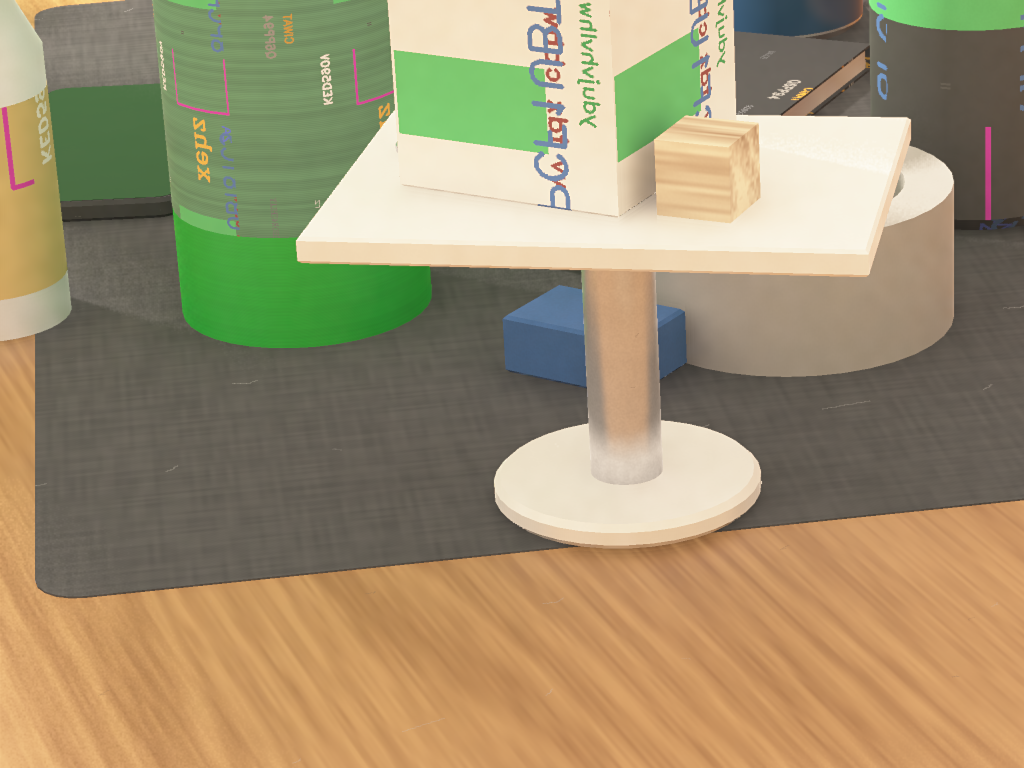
Estimate depth: the spot at x=224, y=183. [inches] Return JSON.
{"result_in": 44.8}
Tell me the distance from the viewpoint to the block seen at x=707, y=169. [inches] Return JSON.
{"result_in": 37.2}
What's the depth of the spot at x=951, y=363 in this frame? [inches] Return JSON.
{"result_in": 43.8}
Between the spot at x=544, y=274 and the spot at x=567, y=125, which is nearer the lens? Return JSON.
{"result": "spot at x=567, y=125"}
Estimate depth: the spot at x=822, y=143. [inches] Return JSON.
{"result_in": 39.7}
What distance separates the spot at x=355, y=388 from the camera? [inches] Return JSON.
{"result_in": 44.1}
Compute the depth of the spot at x=340, y=614 in camera coordinates. [inches] Return JSON.
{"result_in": 38.0}
